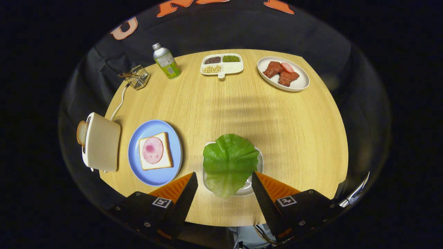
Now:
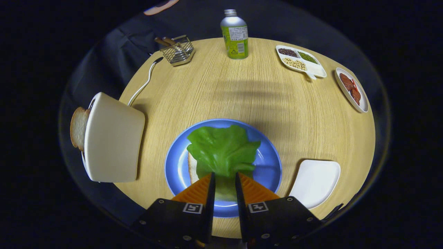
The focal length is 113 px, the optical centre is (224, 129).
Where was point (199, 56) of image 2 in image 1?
[152, 79]
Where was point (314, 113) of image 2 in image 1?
[221, 105]
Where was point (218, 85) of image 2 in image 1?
[158, 101]
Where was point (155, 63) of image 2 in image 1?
[126, 87]
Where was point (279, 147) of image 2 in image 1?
[189, 134]
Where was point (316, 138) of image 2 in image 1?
[222, 124]
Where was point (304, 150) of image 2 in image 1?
[209, 134]
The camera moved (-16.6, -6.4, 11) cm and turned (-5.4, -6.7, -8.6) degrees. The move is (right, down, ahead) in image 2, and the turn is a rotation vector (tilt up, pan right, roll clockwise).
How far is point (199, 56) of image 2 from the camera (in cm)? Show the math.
Same point in image 1: (152, 79)
Lens distortion: too large to triangulate
Estimated depth ≈ 30.9 cm
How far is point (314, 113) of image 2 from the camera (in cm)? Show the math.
Same point in image 1: (221, 105)
Lens distortion: too large to triangulate
Estimated depth ≈ 19.7 cm
